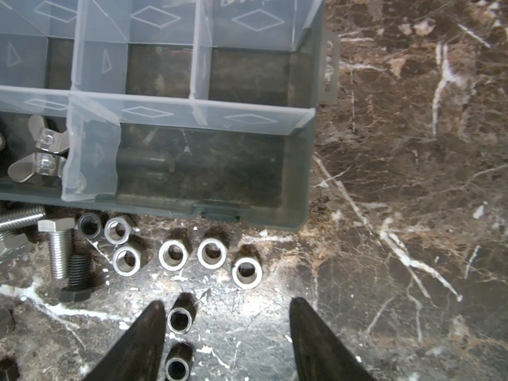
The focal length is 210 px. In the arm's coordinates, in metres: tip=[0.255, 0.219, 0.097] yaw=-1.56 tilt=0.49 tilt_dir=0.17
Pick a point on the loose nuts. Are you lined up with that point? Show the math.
Loose nuts: pixel (210, 252)
Where the gripper would land: (235, 254)
Offset right in the image ≈ -0.021 m
Offset up in the image ≈ 0.001 m
Image right, in the arm's axes = (cos(yaw), sin(yaw)) = (cos(-1.56), sin(-1.56)) = (0.011, -1.000)
Image up, in the arm's axes = (-sin(yaw), cos(yaw)) = (1.000, 0.011)
Move = offset right * image right + offset up * image up = -0.021 * (0.011, -1.000) + 0.001 * (1.000, 0.011) = (0.001, 0.021) m
New position = tip + move = (0.255, 0.219) + (0.001, 0.021) = (0.256, 0.240) m
Length of the move = sqrt(0.001^2 + 0.021^2) = 0.021 m
Lined up (within 0.02 m)? 0.021 >= 0.02, so no
